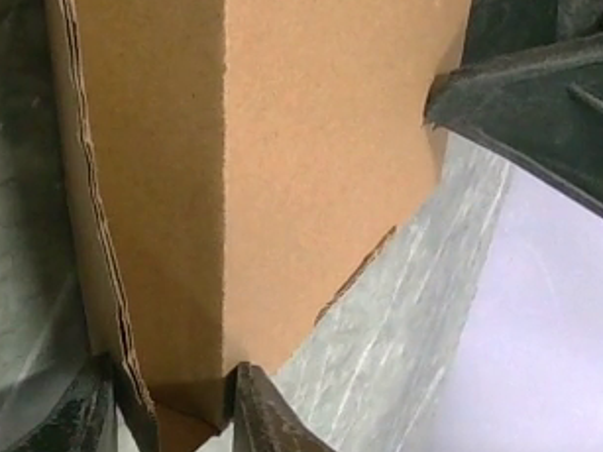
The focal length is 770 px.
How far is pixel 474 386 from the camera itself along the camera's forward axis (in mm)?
630

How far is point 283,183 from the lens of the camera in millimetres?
137

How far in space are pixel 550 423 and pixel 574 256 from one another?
0.128 m

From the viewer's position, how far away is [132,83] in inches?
4.34

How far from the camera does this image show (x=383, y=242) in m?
0.205

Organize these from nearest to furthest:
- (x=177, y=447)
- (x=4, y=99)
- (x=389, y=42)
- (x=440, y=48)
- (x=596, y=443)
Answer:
1. (x=4, y=99)
2. (x=177, y=447)
3. (x=389, y=42)
4. (x=440, y=48)
5. (x=596, y=443)

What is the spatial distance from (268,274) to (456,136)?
0.870ft

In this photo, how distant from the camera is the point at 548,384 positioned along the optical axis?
609 millimetres

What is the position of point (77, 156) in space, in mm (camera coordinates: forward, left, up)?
(118, 35, 11)

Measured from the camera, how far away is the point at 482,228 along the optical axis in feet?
1.750

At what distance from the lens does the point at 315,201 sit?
153 millimetres

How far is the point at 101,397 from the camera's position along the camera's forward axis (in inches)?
4.83

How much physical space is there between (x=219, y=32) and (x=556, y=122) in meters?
0.138

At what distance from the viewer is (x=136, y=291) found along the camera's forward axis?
12.8 cm

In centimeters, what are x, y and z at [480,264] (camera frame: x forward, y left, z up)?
(56.9, -12.5, -2.8)

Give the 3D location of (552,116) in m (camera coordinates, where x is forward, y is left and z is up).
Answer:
(0.218, -0.066, 0.028)

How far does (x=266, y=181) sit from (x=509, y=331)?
528 millimetres

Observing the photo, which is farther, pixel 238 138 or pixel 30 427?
pixel 30 427

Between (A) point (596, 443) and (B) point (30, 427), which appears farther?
(A) point (596, 443)

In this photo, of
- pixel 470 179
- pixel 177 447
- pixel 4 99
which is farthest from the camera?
pixel 470 179

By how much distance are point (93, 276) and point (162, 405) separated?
1.08 inches

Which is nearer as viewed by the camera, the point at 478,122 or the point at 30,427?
the point at 30,427

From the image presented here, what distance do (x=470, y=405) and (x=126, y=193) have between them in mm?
555
